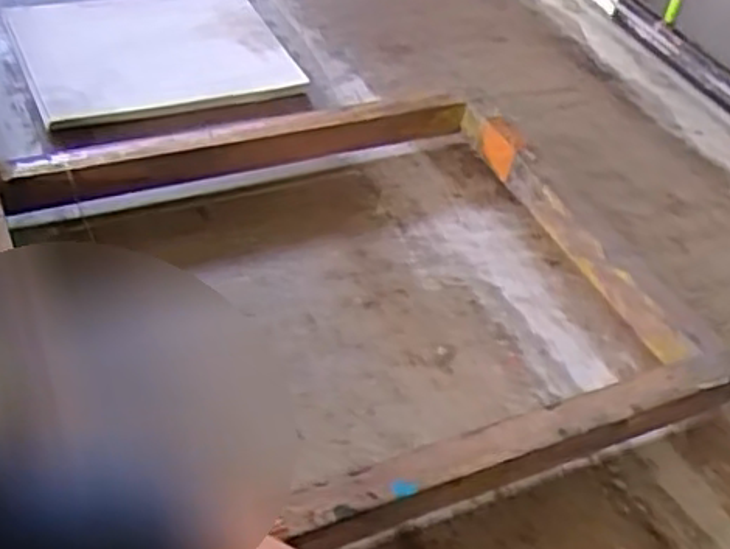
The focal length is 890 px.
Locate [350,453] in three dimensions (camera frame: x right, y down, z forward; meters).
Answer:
(-0.010, 0.126, 0.630)

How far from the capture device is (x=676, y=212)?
0.866m

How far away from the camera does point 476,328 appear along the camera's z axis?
2.392 feet

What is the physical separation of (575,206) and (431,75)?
0.287 metres

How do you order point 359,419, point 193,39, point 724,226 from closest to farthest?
point 359,419 < point 724,226 < point 193,39

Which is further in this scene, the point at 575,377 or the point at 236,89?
the point at 236,89

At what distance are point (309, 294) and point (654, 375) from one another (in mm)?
275

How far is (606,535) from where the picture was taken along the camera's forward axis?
60.2 centimetres

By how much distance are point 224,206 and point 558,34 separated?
524 millimetres

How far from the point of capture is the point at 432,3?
1120 mm

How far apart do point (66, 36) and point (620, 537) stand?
774 mm

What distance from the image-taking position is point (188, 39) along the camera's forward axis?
100.7cm

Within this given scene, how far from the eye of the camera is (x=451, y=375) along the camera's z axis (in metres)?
0.694

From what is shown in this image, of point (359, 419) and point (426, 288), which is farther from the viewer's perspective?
point (426, 288)

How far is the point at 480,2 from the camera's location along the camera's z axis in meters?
1.151

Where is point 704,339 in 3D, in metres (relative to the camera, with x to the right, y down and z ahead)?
(0.260, 0.050, 0.687)

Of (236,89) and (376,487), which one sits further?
(236,89)

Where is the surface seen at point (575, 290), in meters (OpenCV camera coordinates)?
(0.185, 0.014, 0.787)

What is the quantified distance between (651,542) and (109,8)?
31.08 inches

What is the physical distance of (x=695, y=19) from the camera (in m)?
1.345

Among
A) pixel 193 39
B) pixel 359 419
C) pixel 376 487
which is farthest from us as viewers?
pixel 193 39

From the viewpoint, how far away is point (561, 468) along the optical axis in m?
0.636

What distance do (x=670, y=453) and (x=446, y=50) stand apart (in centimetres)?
55.3
